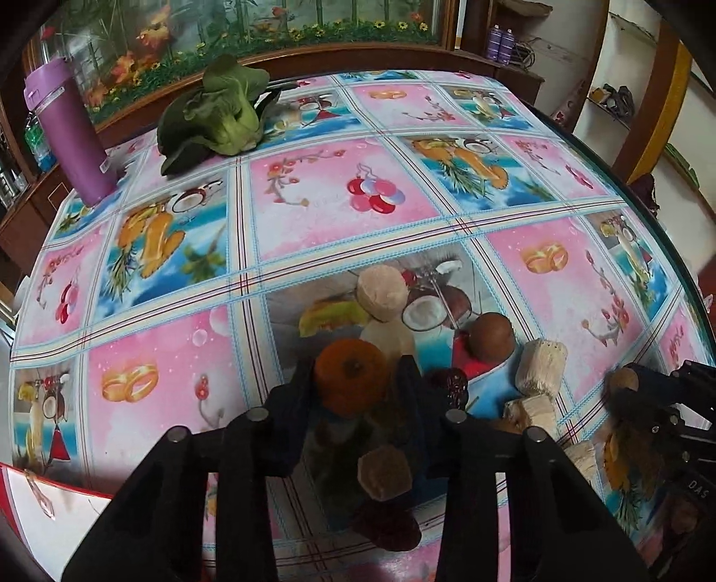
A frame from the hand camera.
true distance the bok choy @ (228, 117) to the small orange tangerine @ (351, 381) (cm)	23.4
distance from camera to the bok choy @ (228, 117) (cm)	18.6
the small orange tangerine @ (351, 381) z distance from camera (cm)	9.9
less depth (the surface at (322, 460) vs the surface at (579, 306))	surface at (322, 460)
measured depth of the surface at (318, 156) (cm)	21.9
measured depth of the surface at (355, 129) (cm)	24.8
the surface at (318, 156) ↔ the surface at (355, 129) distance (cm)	6.5
